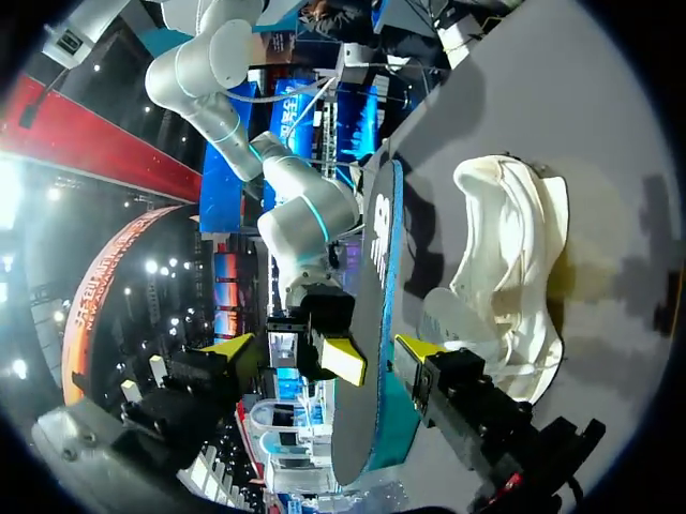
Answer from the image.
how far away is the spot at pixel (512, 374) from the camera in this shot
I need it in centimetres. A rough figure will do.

around 13cm

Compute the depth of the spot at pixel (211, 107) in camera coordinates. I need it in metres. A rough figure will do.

around 0.36m

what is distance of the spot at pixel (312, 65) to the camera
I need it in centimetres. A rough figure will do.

around 375cm

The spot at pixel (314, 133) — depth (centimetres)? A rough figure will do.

around 221cm

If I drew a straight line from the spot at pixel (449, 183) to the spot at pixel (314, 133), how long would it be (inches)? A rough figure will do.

around 89in

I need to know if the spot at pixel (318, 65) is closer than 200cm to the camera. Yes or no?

no

